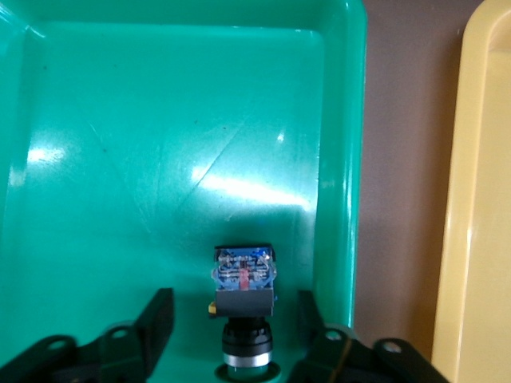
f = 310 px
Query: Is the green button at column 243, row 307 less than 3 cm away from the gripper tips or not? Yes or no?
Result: yes
